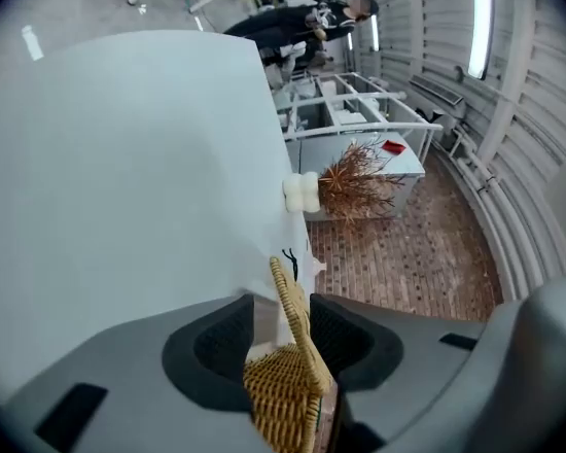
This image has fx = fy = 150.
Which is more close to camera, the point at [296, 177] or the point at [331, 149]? point at [296, 177]
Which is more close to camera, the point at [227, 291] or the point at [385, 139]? point at [227, 291]
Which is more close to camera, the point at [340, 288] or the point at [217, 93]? point at [217, 93]
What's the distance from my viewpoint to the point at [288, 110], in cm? 170.7
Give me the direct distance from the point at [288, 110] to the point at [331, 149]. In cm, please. 116.0
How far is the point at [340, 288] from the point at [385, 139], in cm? 121.3
